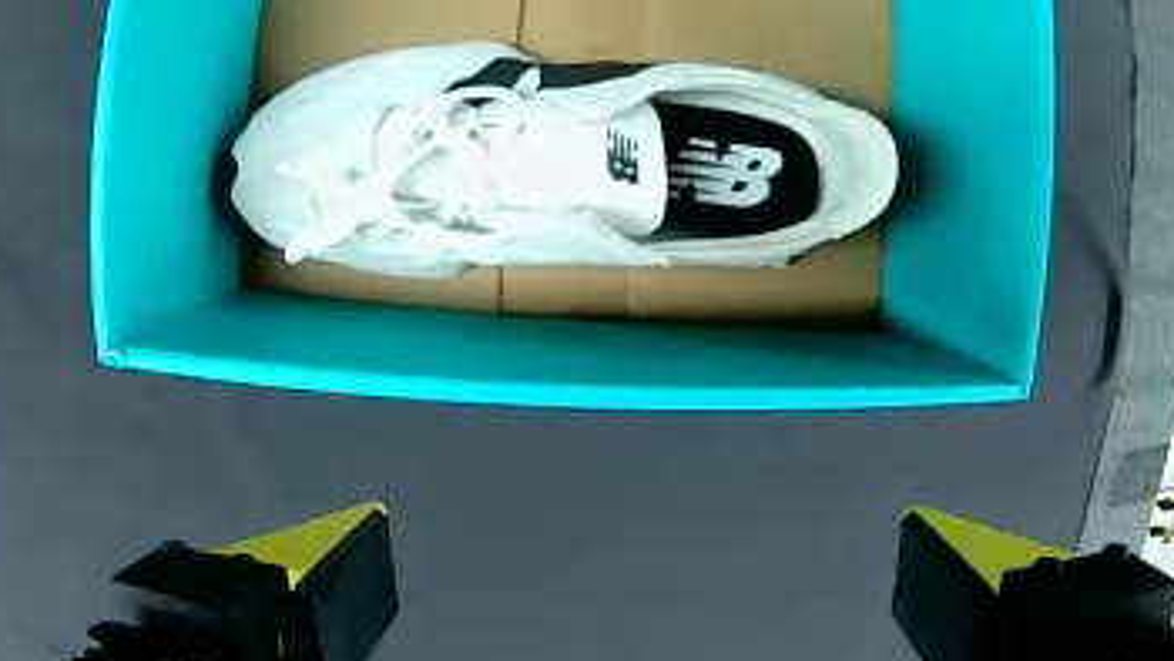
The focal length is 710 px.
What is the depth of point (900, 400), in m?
0.25
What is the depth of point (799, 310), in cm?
37.7
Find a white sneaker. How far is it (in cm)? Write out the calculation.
Position in the image: (431, 159)
Opposite edges: (565, 65), (565, 263)
Apparent span = 263 - 65 = 198 px
Actual span ≈ 7.9 cm
Distance from the camera = focal length × actual span / apparent span = 710 × 7.9 / 198 = 28.3 cm
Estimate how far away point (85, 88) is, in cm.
30.8
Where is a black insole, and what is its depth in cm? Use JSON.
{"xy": [742, 172], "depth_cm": 31.8}
